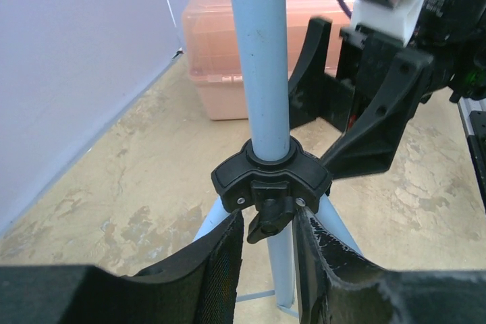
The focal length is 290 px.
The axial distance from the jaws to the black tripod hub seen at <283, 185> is 0.006 m.
